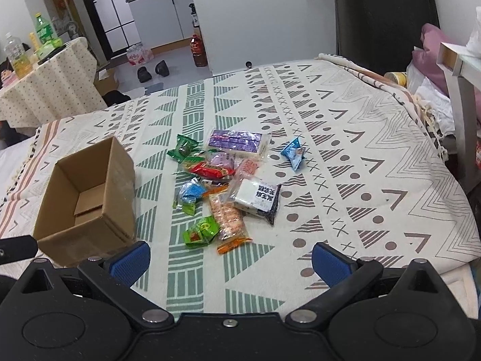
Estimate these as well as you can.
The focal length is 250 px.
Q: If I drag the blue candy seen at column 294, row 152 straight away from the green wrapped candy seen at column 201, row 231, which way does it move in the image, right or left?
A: right
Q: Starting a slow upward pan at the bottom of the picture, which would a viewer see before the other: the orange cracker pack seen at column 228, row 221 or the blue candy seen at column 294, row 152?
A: the orange cracker pack
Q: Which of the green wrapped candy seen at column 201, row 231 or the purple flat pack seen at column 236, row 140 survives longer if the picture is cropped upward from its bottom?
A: the purple flat pack
